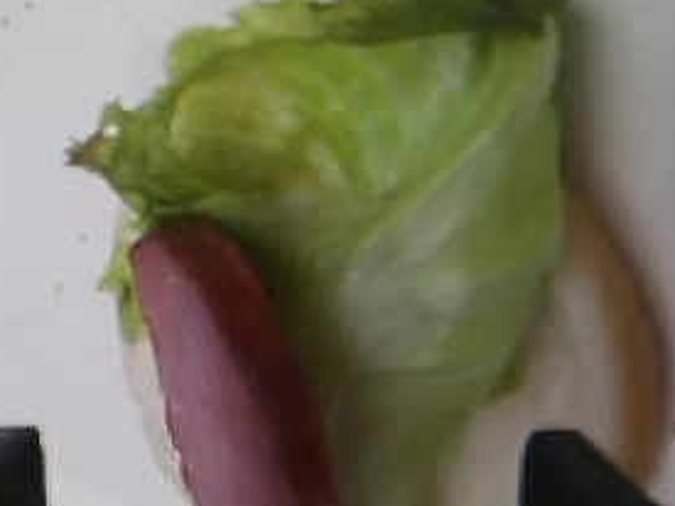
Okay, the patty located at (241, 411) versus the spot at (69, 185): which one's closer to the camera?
It's the patty located at (241, 411).
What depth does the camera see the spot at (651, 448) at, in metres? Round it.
Its depth is about 0.17 metres.
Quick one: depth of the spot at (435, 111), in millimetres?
About 150 millimetres.
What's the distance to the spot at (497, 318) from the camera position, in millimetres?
I'd say 153 millimetres.
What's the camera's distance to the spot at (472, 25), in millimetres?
It's roughly 143 millimetres from the lens.
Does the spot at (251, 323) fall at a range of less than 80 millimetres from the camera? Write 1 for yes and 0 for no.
0
